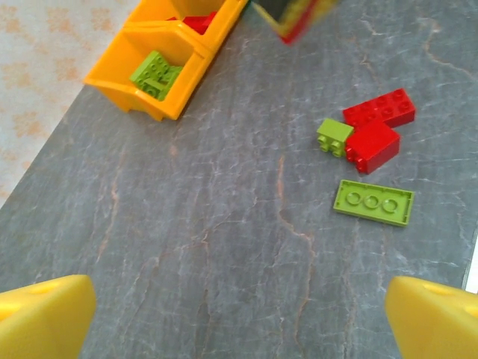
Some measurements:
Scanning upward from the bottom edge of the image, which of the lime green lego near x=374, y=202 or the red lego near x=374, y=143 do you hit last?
The red lego
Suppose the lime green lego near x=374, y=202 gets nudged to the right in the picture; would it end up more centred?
No
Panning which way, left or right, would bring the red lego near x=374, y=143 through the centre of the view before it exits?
Right
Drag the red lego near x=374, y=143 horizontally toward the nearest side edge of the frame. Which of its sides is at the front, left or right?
Right
